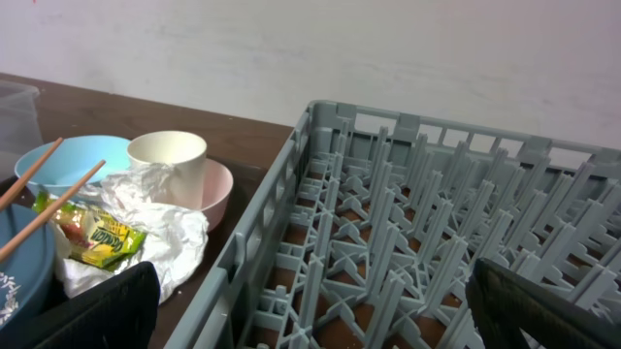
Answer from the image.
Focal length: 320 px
Prompt: does the small pink bowl at pixel [218, 177] fall within 20 inches of gripper tips
Return JSON.
Response: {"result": true}

Prompt: How far is the large dark blue bowl at pixel [26, 269] in front of your fingers, counting only the direction they point? Answer in inches. Return JSON.
Response: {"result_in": 4.4}

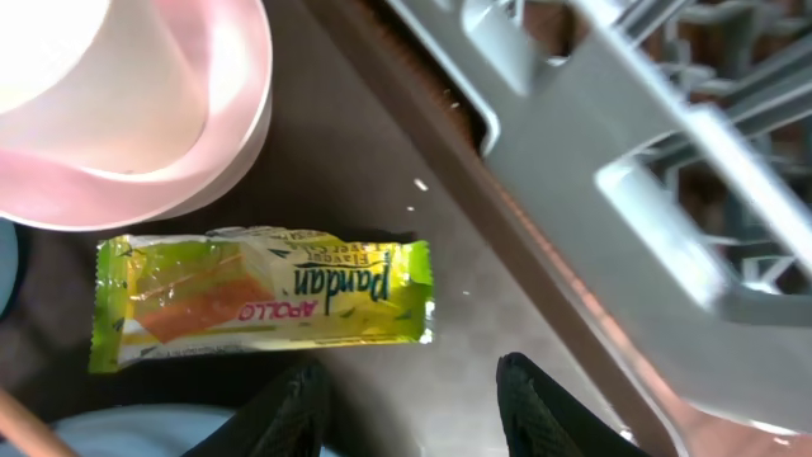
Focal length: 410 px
Prompt: does the pink bowl at pixel [57, 197] fall within 2.6 inches of gripper tips
Return JSON.
Response: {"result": false}

Prompt: How far is the yellow-green wrapper in front of your fingers, counting only the direction they point? Answer in inches. Return JSON.
Response: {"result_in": 2.8}

